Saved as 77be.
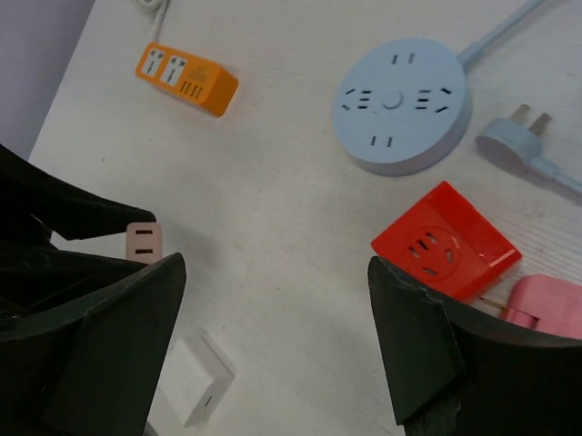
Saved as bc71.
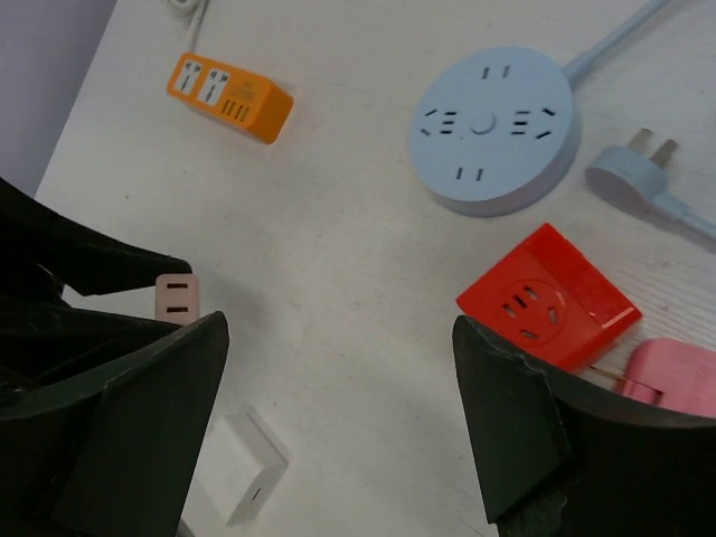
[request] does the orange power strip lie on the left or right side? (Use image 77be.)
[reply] left
